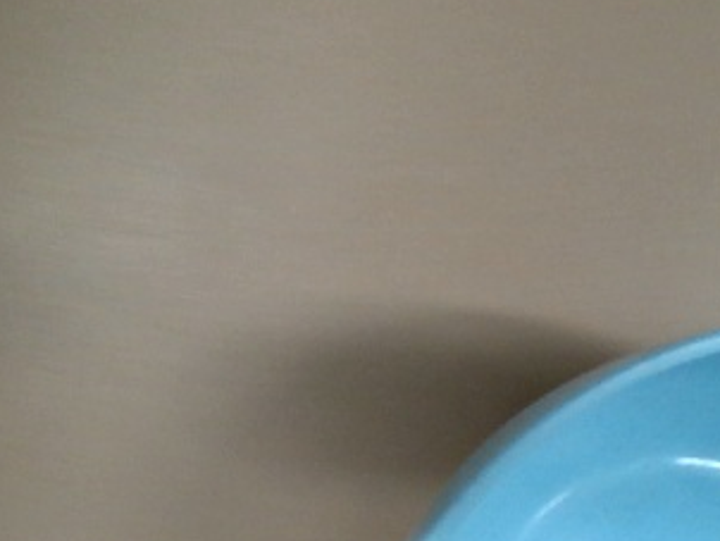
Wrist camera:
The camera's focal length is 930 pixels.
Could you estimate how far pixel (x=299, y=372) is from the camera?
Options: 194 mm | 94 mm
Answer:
194 mm
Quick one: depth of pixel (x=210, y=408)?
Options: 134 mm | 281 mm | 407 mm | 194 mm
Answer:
194 mm
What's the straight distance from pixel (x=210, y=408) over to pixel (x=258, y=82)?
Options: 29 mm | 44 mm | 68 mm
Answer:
68 mm
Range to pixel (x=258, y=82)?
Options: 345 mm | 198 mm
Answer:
198 mm
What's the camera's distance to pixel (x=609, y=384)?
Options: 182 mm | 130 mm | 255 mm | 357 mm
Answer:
130 mm
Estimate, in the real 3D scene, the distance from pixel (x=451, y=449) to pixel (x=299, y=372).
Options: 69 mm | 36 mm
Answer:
36 mm
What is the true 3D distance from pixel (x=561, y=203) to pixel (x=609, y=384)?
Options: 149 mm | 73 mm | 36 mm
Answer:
73 mm
